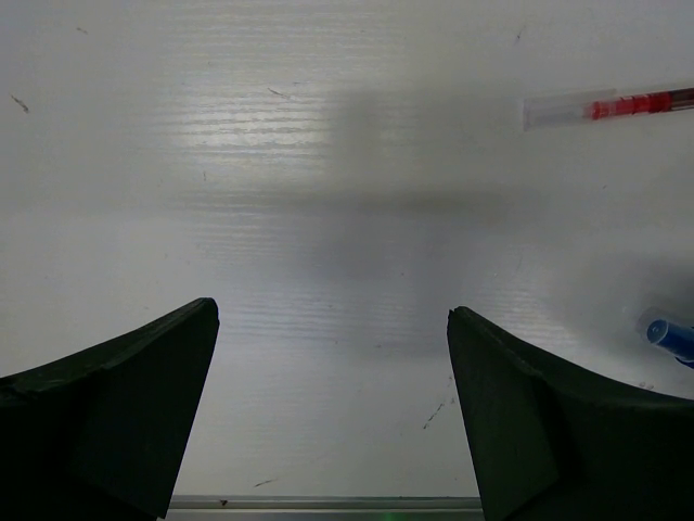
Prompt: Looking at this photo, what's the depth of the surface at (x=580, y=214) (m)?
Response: 0.220 meters

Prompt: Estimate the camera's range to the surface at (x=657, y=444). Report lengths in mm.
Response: 50 millimeters

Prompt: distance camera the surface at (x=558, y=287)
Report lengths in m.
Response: 0.232 meters

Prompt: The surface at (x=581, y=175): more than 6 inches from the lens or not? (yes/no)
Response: yes

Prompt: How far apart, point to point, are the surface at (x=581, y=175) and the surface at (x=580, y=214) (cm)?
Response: 2.0 centimeters

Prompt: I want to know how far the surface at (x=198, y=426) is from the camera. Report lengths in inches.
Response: 10.2 inches

